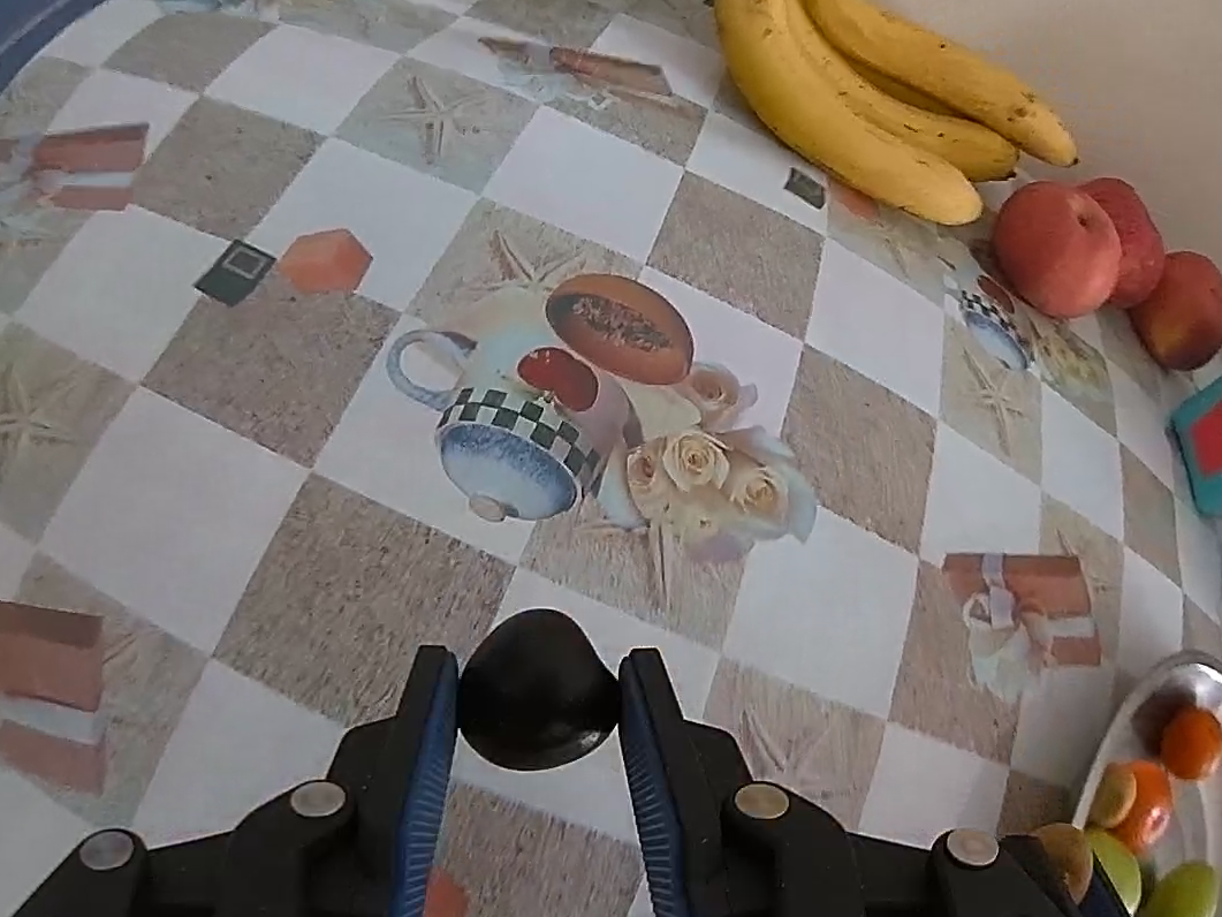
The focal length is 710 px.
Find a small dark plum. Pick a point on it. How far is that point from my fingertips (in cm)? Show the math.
Where the fingertips would meet: at (527, 663), depth ≈ 13.1 cm
Small dark plum: at (536, 699), depth ≈ 11.1 cm
Ahead = object depth − fingertip depth = 11.1 − 13.1 = -2.0 cm
Right of the fingertips ≈ 0.1 cm
Down from the fingertips ≈ 0.1 cm
Total distance = √(ahead² + right² + down²) = √((-2.0)² + 0.1² + 0.1²) = 2.0 cm
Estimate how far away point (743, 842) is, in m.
0.072
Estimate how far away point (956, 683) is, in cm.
21.0
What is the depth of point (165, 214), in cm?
22.3
